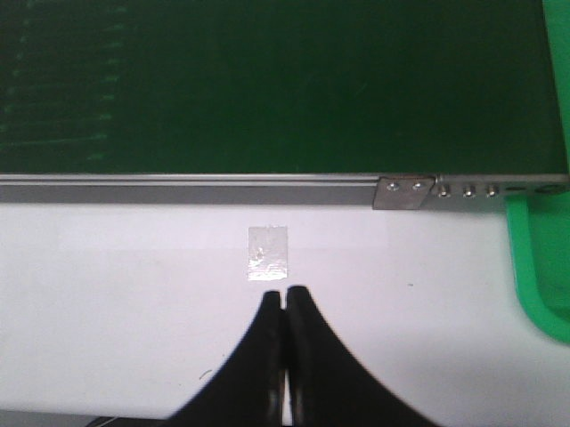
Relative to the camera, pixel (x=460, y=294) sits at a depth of 12.1 in.
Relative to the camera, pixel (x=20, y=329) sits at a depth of 12.9 in.
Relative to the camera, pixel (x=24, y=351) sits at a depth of 12.7 in.
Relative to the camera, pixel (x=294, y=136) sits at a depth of 10.9 in.
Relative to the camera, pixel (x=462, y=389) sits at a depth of 11.5 in.
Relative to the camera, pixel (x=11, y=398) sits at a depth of 12.4 in.
